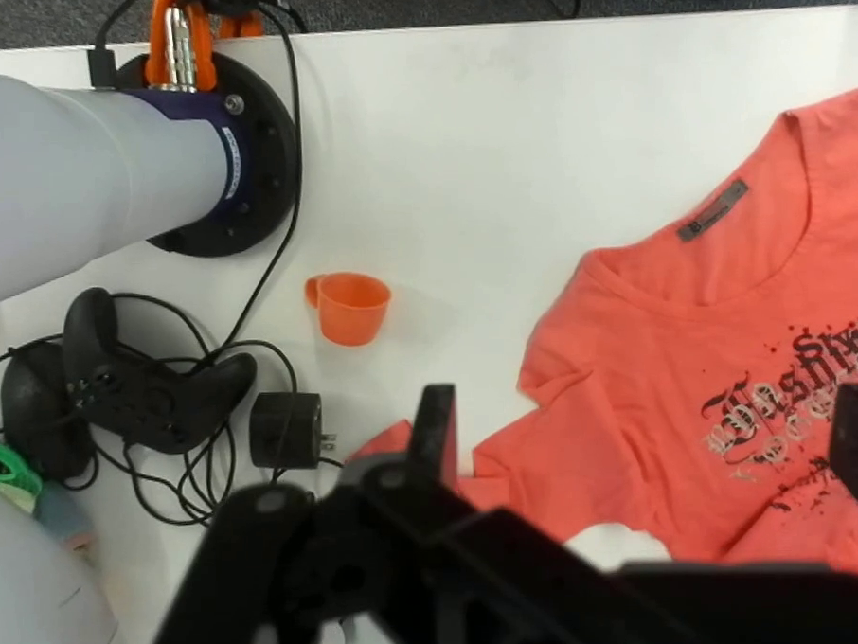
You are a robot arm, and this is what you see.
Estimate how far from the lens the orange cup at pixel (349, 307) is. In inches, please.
20.6
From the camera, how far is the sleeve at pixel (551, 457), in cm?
61.5
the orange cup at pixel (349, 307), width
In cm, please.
5.2
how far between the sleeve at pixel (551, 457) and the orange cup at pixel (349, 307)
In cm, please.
22.5
